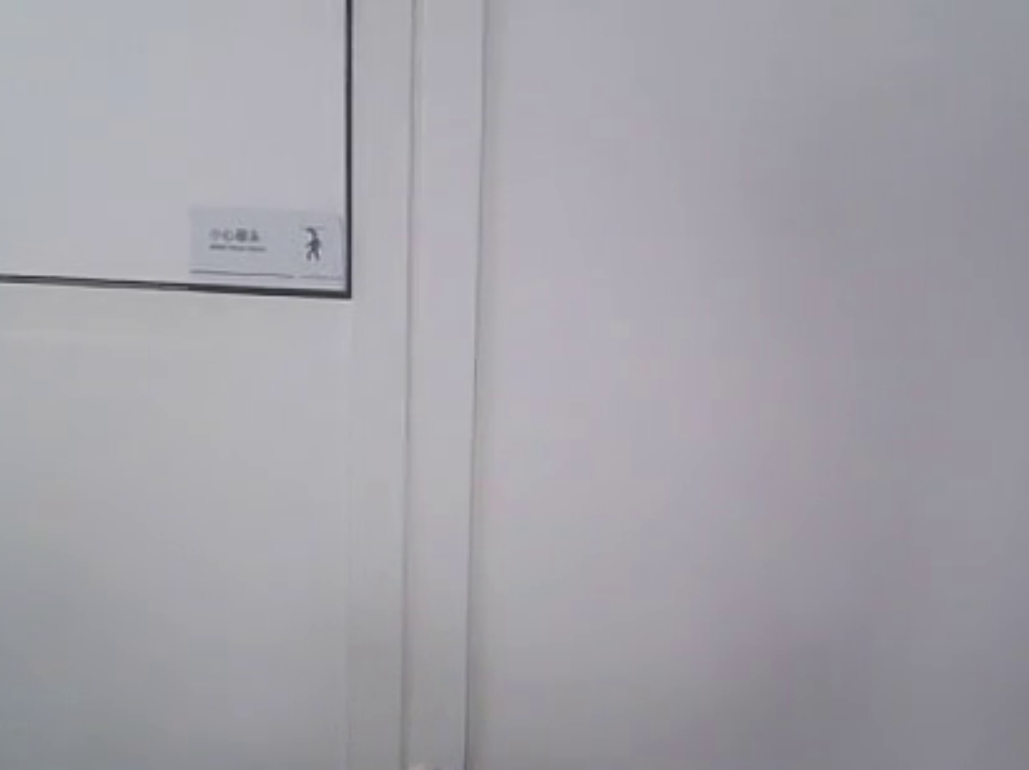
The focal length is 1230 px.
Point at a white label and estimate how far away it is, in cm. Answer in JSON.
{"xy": [244, 247], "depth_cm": 115.4}
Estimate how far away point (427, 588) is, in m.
1.20
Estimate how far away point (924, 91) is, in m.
1.02
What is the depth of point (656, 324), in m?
1.10
